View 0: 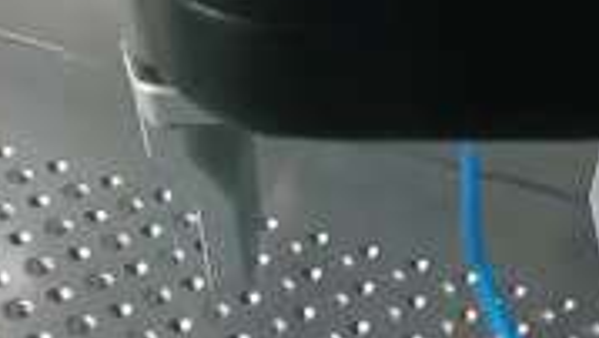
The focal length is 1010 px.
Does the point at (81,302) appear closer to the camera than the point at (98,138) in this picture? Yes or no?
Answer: yes
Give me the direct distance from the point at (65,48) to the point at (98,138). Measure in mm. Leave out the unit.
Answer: 58
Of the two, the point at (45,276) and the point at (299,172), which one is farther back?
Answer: point at (299,172)
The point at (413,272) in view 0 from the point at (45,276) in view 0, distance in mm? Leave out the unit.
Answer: 133
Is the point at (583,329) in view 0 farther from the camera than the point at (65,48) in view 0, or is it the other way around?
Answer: point at (65,48) in view 0
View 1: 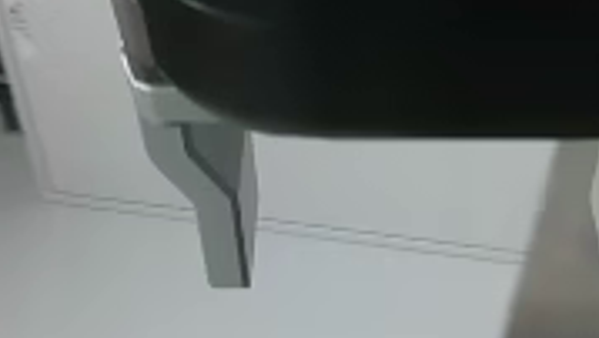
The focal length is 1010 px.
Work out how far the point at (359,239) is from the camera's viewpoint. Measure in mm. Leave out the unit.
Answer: 1691
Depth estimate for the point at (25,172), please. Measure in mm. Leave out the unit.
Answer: 1985
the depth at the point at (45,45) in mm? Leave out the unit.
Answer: 1717
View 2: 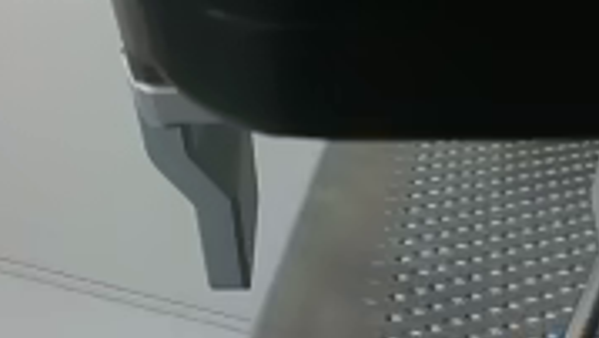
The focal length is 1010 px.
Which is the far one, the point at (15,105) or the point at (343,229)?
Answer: point at (15,105)
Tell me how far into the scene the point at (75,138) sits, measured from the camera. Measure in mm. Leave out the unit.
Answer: 1491
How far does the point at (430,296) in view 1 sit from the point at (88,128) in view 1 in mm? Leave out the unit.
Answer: 661
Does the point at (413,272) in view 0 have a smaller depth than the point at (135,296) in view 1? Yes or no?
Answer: yes
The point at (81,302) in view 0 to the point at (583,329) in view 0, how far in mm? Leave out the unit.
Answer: 184
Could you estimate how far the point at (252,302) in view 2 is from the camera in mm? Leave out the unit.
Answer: 1564
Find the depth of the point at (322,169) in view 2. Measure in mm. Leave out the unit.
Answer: 633
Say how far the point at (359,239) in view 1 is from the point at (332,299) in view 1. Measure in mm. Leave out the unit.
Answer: 156
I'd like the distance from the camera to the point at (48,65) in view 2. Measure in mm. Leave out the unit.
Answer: 1447
